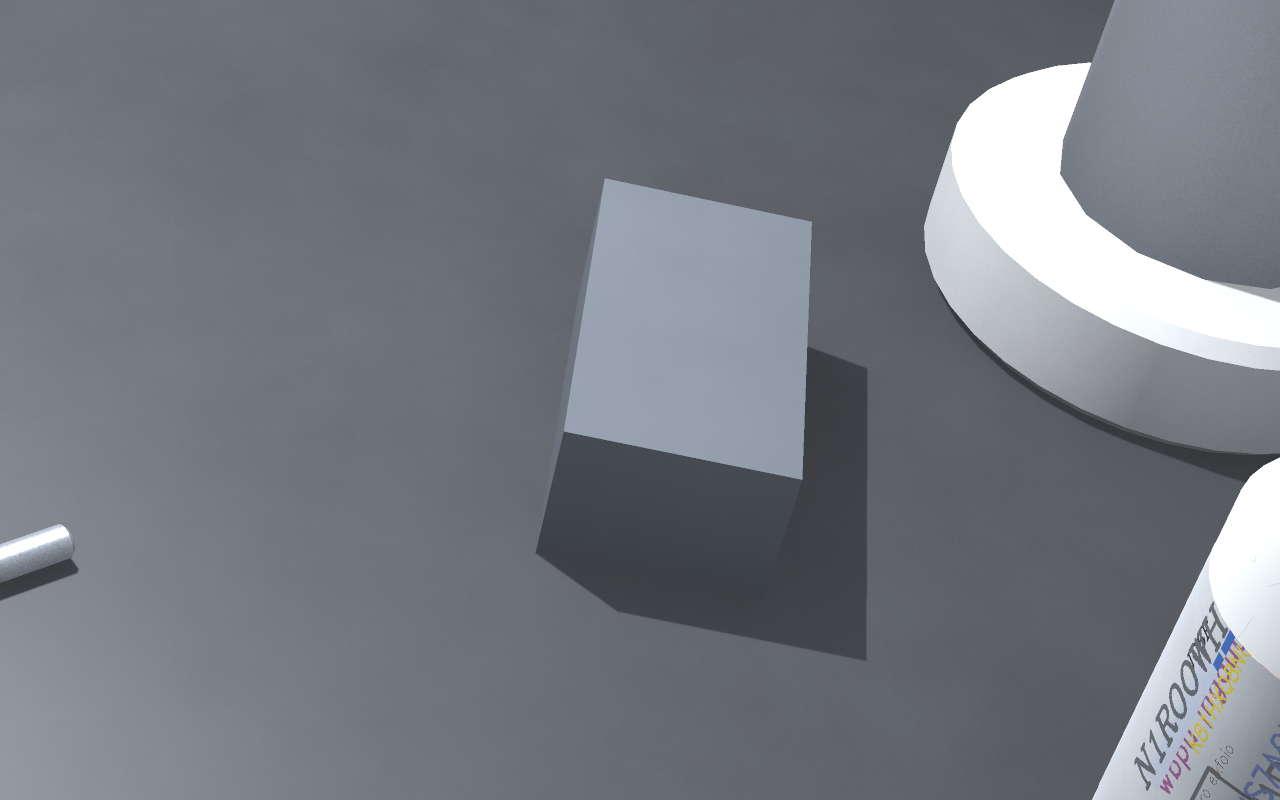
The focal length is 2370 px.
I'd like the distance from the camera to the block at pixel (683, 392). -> About 0.519 m.
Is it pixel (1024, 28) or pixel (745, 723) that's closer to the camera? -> Pixel (745, 723).
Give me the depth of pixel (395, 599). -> About 0.504 m.
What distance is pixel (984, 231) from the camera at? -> About 0.602 m.
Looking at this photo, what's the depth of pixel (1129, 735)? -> About 0.461 m.
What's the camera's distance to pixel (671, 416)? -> About 0.511 m.
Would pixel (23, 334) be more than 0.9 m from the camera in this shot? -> No.
